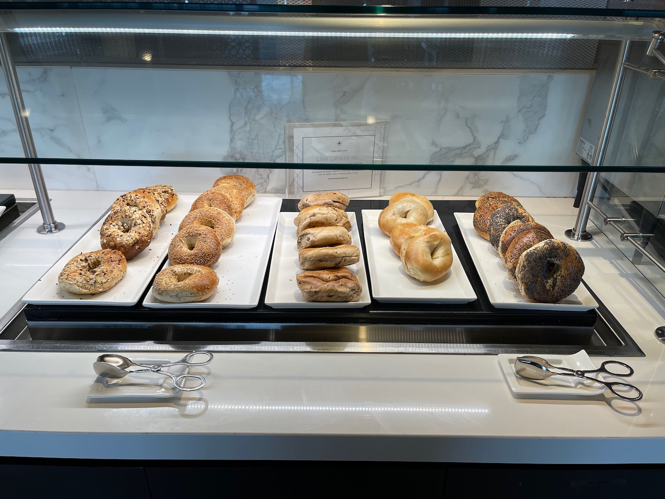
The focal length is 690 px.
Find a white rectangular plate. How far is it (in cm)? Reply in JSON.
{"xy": [127, 283], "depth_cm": 118.1}
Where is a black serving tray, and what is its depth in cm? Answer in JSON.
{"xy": [324, 319], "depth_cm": 114.0}
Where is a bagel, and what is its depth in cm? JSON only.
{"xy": [549, 271], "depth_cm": 112.6}
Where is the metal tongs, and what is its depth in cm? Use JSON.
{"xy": [544, 372], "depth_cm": 104.5}
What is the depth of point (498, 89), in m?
1.032
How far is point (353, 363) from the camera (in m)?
1.090
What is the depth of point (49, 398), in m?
1.020
